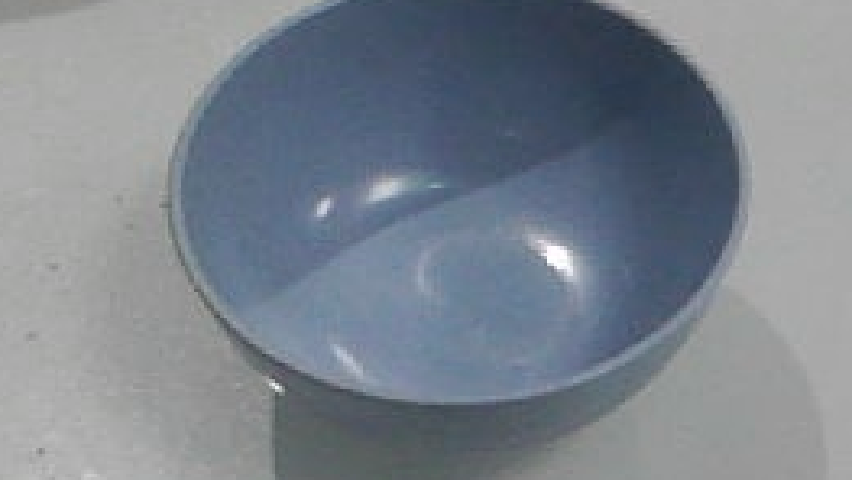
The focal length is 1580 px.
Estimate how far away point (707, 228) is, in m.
0.373
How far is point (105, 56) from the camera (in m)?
0.476
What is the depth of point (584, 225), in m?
0.424
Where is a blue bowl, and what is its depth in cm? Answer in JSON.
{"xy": [455, 196], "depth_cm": 43.2}
